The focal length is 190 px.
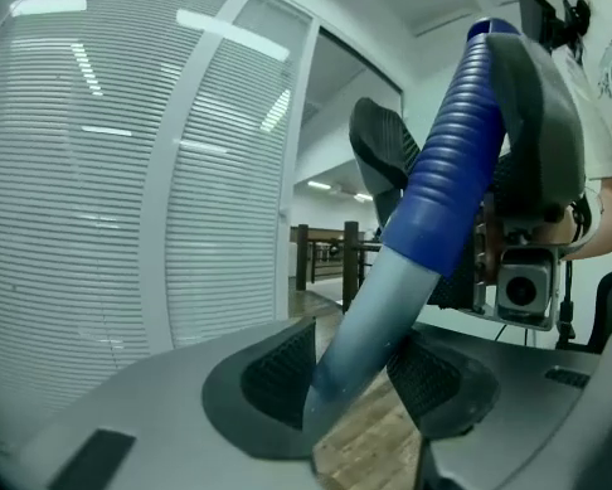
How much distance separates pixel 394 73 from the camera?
109.0 centimetres

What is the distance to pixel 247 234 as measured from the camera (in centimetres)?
75.3

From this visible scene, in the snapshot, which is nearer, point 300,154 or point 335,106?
point 335,106

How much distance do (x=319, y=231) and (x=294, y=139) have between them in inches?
145.60

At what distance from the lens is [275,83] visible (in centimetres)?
71.9

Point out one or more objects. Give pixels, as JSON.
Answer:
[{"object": "silver pole", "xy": [362, 324]}]

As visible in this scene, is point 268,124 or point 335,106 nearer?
point 268,124

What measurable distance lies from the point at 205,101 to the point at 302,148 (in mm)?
3601

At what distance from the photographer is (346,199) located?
4695 millimetres

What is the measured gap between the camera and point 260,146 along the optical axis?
73.4 cm

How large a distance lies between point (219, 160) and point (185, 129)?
174 millimetres

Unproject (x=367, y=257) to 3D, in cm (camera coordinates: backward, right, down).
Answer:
(-258.6, 85.1, 18.9)

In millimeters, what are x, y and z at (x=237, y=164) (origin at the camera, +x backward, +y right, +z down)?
(-702, -275, -304)

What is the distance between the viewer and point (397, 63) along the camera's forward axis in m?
1.08

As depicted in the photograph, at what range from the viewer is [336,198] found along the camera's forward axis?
463.0 centimetres

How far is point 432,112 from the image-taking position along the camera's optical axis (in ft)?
3.32

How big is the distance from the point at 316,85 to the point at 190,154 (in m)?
3.06

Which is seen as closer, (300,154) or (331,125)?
(331,125)
